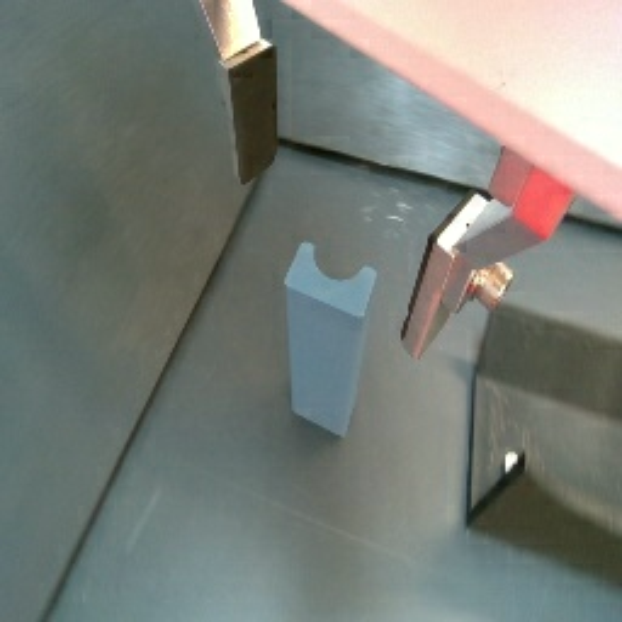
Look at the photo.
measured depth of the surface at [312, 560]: 8.5 inches
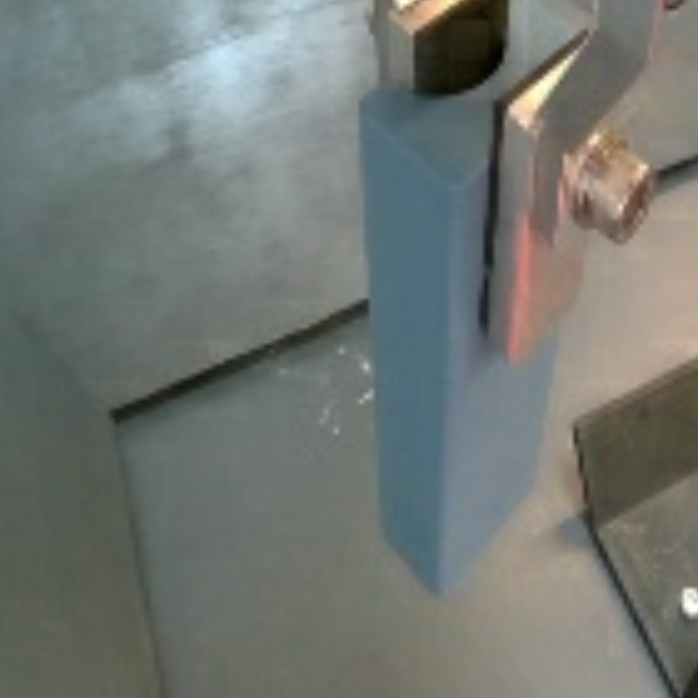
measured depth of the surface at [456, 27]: 5.2 inches
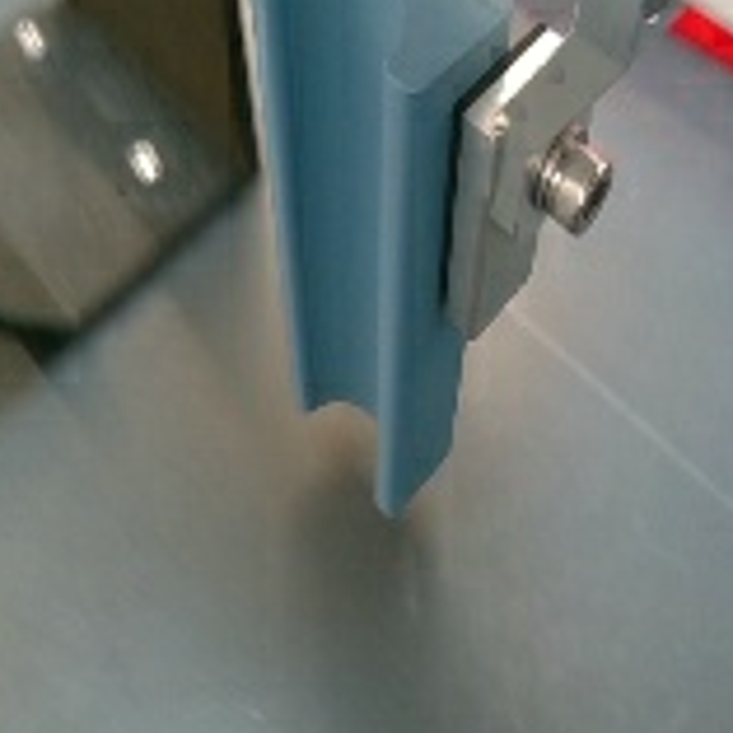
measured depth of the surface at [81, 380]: 8.7 inches
